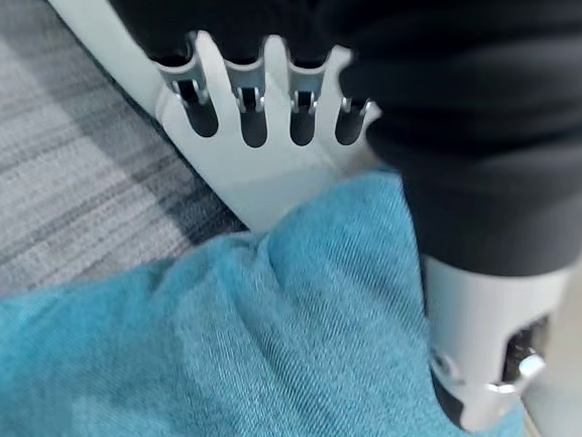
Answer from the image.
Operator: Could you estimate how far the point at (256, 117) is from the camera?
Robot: 18.2 centimetres
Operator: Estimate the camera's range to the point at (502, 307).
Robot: 6.4 centimetres
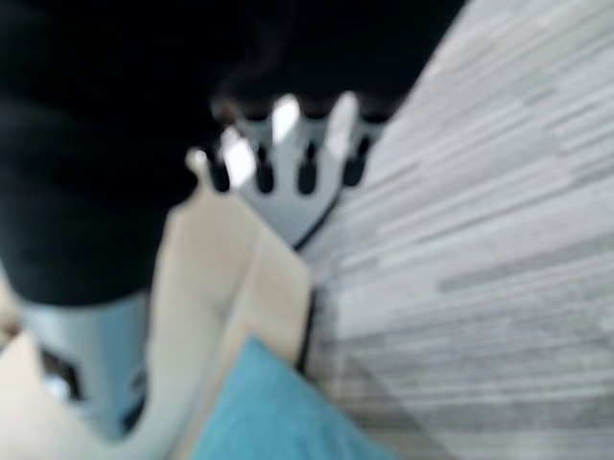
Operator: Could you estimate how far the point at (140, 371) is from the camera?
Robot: 8.8 centimetres
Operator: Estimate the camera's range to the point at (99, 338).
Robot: 7.5 centimetres
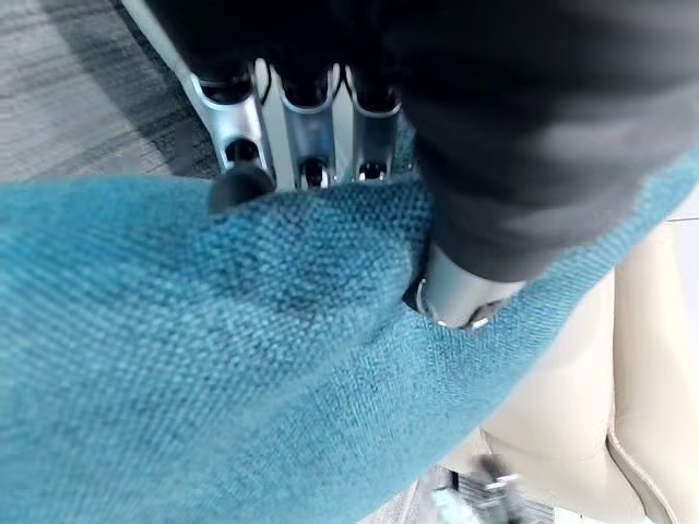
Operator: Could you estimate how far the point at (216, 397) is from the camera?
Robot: 8.4 centimetres
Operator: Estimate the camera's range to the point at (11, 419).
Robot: 6.9 centimetres
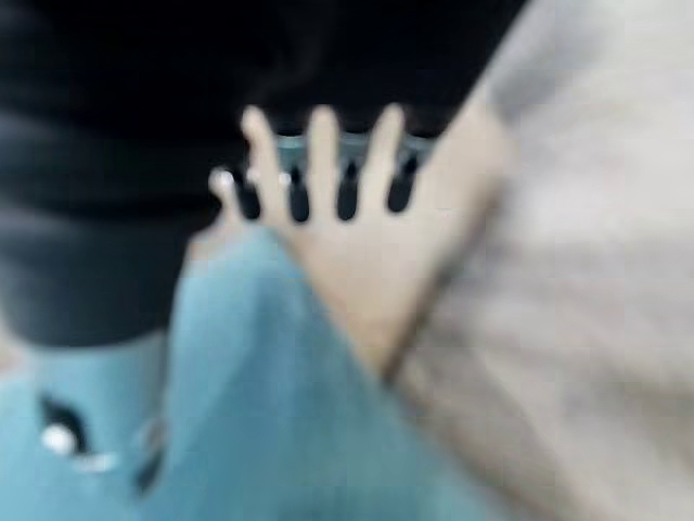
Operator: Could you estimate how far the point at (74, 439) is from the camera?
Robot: 8.0 centimetres
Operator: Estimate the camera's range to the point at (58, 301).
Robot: 6.6 centimetres
